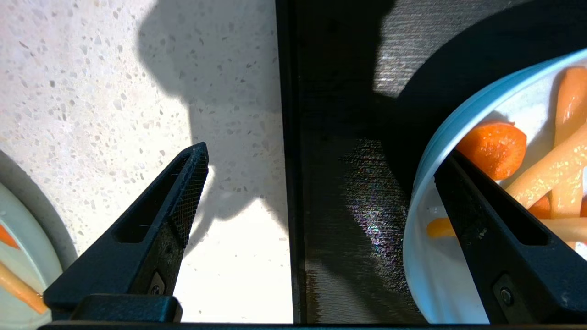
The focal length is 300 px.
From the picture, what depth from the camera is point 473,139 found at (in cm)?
12.0

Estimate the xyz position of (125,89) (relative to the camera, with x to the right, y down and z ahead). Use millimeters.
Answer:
(-87, -42, 153)

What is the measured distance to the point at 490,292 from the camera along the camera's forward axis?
0.08 m

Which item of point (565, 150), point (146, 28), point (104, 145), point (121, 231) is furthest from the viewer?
point (104, 145)

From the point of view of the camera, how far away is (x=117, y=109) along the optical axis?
0.16 meters

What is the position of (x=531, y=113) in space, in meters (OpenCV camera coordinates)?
(0.095, -0.023, 0.119)

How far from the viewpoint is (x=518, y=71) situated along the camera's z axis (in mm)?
114

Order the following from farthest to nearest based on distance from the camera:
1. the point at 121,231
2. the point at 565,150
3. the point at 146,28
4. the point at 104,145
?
the point at 104,145
the point at 146,28
the point at 565,150
the point at 121,231

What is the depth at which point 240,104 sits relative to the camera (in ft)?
0.48

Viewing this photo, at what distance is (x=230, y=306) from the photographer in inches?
7.99

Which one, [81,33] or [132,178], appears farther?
[132,178]

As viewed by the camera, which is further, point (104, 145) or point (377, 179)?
point (104, 145)

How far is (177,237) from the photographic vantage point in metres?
0.09

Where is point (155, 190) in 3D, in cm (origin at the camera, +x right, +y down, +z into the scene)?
(-4.4, 0.7, 9.3)

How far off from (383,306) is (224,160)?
0.12 metres

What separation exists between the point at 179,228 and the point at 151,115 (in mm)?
88

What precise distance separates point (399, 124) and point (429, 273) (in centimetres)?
6.5

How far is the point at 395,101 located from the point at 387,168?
0.03 metres

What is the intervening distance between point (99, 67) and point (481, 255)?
0.18m

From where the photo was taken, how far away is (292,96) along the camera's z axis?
13.2 centimetres

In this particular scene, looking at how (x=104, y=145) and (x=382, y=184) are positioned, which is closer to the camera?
(x=382, y=184)

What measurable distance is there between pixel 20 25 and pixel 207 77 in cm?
9.9

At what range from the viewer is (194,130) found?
0.15 meters
